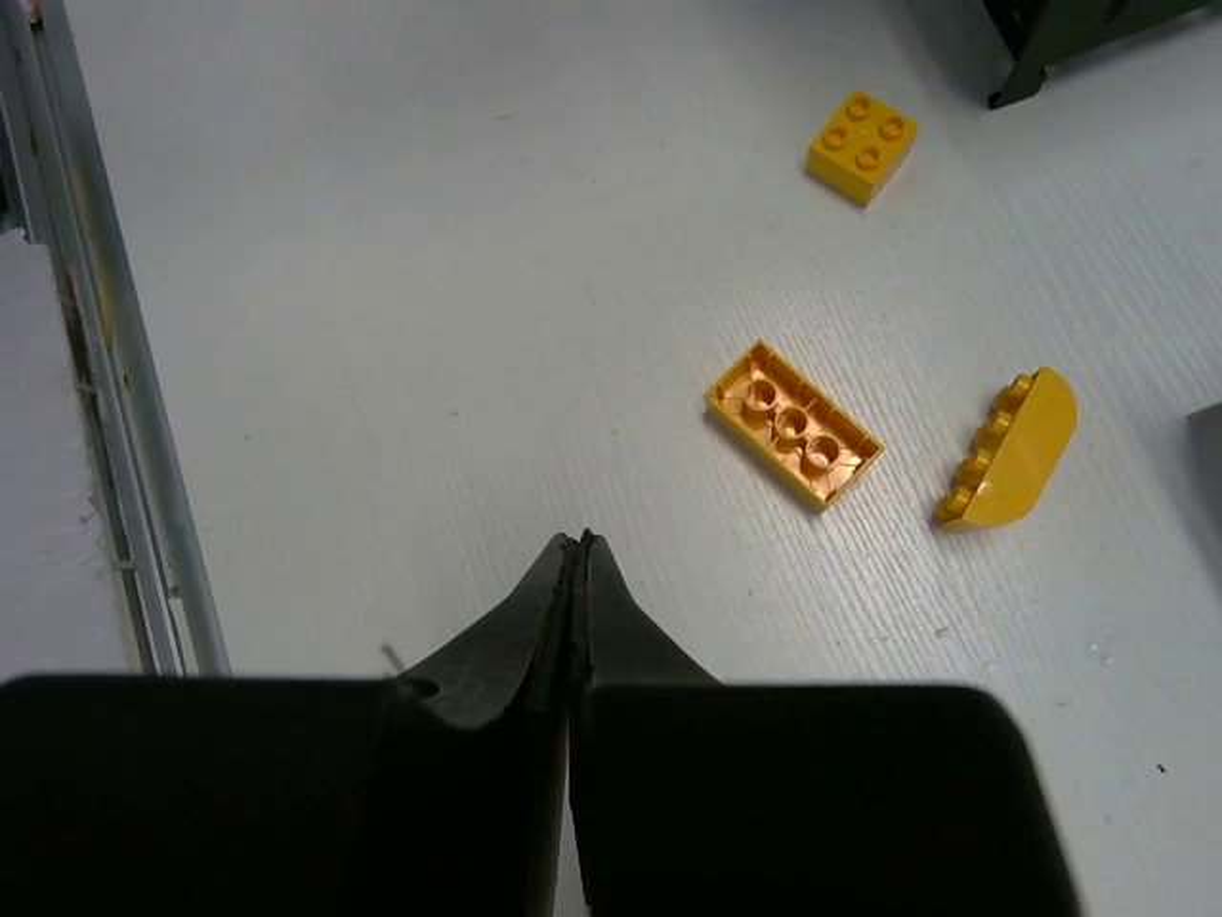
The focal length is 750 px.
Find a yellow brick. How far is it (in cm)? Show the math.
Position in the image: (863, 144)
Endpoints: (826, 126), (895, 168)
Apparent size = √((895 - 826)² + (168 - 126)²) = 81 px
Actual size ≈ 3.3 cm
Distance from the camera = focal length × actual size / apparent size = 750 × 3.3 / 81 = 30.6 cm
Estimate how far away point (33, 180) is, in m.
0.395
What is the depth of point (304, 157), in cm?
36.9
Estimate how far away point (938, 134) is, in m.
0.318
